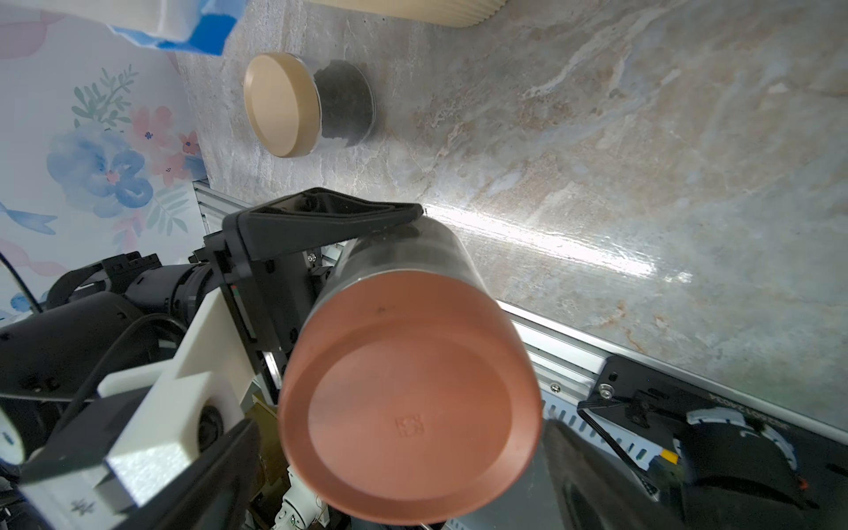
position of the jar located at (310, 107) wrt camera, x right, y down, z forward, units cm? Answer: -8.5, -13.2, 26.6
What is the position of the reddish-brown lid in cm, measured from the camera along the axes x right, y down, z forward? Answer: 0.1, 3.8, 8.3
